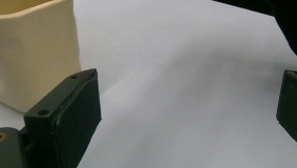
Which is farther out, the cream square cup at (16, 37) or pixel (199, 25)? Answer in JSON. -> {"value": "pixel (199, 25)"}
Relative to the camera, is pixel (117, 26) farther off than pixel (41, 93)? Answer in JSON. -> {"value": true}
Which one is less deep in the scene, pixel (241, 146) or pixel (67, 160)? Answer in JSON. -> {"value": "pixel (67, 160)"}
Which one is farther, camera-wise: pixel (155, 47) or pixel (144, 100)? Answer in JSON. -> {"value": "pixel (155, 47)"}
